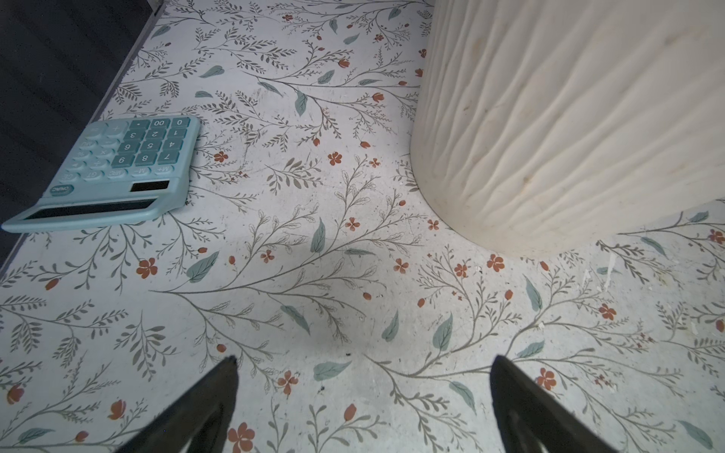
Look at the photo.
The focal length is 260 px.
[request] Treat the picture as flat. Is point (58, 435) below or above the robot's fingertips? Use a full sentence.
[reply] In the picture, point (58, 435) is below the robot's fingertips.
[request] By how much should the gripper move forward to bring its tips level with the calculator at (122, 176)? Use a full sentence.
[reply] For the fingertips to be even with the calculator at (122, 176), the arm must advance 18.1 centimeters.
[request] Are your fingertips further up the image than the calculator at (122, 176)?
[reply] No.
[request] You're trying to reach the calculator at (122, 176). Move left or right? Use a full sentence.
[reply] In this image, the calculator at (122, 176) sits on the gripper's left.
